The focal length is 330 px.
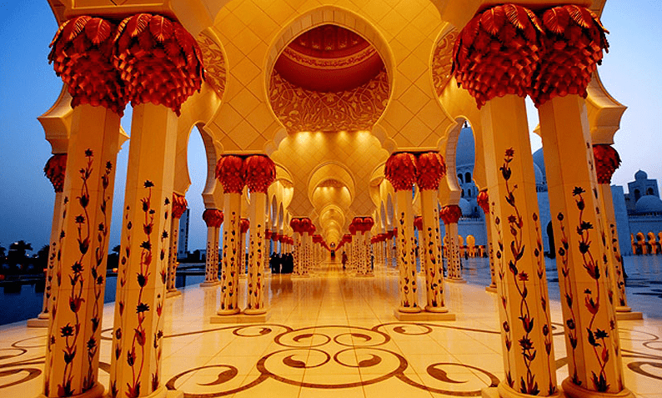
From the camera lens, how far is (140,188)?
2.26 meters

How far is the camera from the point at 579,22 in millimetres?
2191

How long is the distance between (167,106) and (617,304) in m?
6.67

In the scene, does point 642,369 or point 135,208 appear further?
point 642,369

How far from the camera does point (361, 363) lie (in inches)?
125

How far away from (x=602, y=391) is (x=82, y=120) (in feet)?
13.0

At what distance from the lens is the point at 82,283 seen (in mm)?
2275

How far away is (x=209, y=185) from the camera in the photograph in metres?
11.0

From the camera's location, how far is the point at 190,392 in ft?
8.29

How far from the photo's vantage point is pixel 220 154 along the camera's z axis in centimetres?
553

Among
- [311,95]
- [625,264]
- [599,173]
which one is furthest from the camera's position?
[625,264]

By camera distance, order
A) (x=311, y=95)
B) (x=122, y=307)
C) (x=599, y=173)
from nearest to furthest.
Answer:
1. (x=122, y=307)
2. (x=599, y=173)
3. (x=311, y=95)

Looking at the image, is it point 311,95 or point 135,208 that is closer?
point 135,208

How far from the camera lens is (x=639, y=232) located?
3108cm

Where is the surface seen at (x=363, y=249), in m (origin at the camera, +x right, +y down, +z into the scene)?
(1.50, 2.31, 14.82)

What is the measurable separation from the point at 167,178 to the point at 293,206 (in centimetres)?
1025

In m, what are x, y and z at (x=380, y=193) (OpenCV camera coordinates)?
(2.20, -0.26, 14.48)

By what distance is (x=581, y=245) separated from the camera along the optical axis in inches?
85.0

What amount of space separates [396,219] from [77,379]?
15.5 ft

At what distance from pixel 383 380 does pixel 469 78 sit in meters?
2.51

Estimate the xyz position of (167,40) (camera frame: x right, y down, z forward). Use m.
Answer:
(-1.15, -1.12, 2.30)

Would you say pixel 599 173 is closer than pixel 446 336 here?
No

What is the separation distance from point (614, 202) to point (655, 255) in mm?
5683
